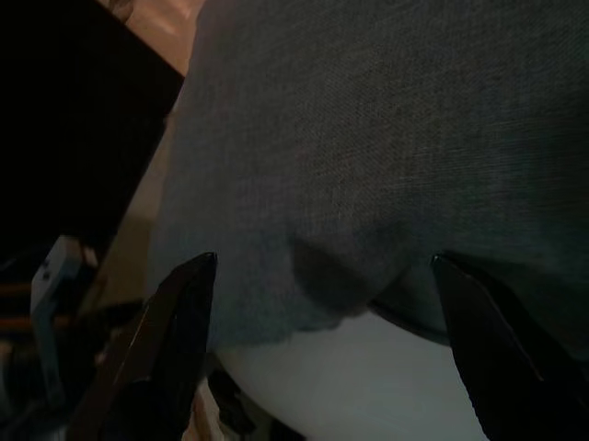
Q1. How far off is point <205, 333> from whoever took this picture? Use centimetres.
A1. ~10.2 centimetres.

Q2. How far off is point <564, 41> from whoever took this picture? Use centimetres.
A2. ~8.6 centimetres.

Q3. How far off is point <480, 304> from whoever took this picture? Use centimetres.
A3. ~8.6 centimetres.

